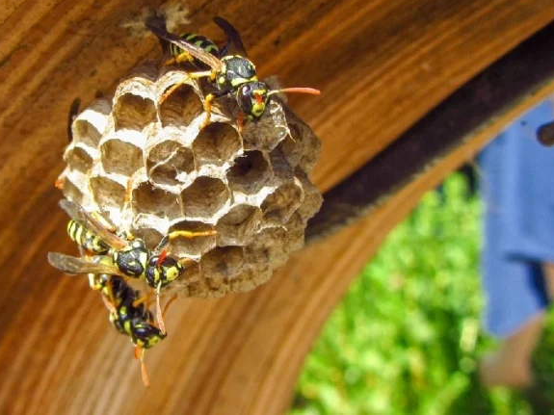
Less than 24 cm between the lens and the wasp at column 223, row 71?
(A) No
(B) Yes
(B)
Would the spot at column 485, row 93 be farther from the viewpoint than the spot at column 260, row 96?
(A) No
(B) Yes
(B)
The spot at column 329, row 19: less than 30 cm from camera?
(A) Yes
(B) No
(A)
